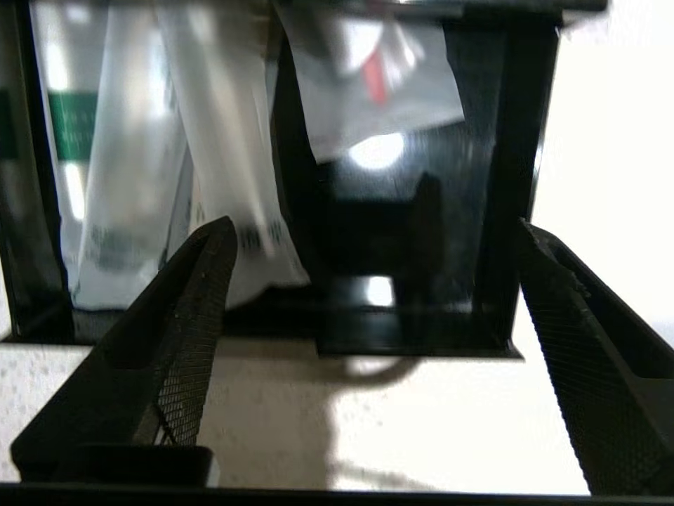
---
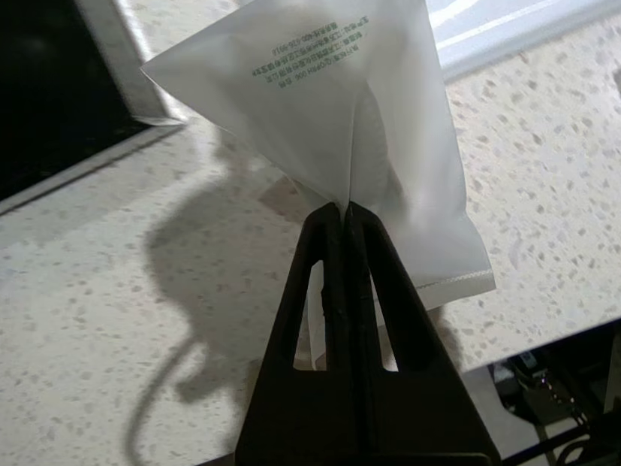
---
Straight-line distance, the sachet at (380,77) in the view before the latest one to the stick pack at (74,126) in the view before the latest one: thirteen centimetres.
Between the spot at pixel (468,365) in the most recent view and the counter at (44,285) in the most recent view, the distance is twenty-one centimetres.
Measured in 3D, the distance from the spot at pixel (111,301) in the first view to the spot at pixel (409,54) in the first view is sixteen centimetres.
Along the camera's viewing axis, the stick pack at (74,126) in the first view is eighteen centimetres out.
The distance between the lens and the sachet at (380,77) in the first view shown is nineteen centimetres.
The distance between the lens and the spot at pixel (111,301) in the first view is nineteen centimetres.
